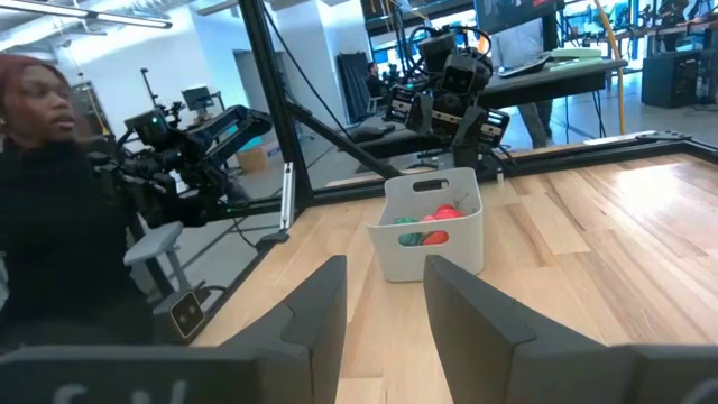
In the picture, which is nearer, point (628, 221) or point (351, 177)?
point (628, 221)

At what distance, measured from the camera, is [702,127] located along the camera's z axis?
307.4 centimetres

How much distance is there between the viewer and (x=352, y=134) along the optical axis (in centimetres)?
111.8

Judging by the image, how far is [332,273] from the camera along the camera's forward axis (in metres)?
0.090

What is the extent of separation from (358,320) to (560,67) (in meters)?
0.919

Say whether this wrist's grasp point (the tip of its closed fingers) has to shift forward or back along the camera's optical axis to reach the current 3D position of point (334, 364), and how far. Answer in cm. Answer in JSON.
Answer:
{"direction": "back", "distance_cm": 2.9}

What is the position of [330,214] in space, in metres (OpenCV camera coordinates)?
(-0.051, 0.022, 0.744)

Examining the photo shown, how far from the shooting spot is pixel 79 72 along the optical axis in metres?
4.695

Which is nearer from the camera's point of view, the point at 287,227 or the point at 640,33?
the point at 287,227

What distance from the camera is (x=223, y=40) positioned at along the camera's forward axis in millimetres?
5130

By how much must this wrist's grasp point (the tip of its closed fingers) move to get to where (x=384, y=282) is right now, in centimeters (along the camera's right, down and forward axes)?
(2.6, 8.0, 35.1)

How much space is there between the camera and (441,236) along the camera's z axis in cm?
41.5

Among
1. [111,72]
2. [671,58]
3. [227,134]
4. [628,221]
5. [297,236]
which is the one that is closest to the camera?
[628,221]

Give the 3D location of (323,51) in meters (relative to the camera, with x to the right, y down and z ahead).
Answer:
(-0.426, -2.039, 4.844)

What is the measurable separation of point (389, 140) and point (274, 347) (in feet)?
3.384

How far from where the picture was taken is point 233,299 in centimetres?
50.7

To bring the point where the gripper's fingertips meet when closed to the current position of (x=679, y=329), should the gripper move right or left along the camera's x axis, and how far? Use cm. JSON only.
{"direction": "right", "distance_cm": 25.5}

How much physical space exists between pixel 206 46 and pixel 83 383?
19.165 feet

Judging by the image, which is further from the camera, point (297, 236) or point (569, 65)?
point (569, 65)

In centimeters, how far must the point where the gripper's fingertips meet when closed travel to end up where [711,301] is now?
37.0

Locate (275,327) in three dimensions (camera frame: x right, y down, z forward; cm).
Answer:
(-1.4, 2.1, 6.3)

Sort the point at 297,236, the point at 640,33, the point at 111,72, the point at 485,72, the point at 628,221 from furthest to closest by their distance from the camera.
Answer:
1. the point at 111,72
2. the point at 640,33
3. the point at 297,236
4. the point at 485,72
5. the point at 628,221

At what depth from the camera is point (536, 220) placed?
0.525 meters

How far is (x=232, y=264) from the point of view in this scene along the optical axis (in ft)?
2.063

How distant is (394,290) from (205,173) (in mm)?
575

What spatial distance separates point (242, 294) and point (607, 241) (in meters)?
0.477

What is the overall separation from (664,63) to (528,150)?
4.419 m
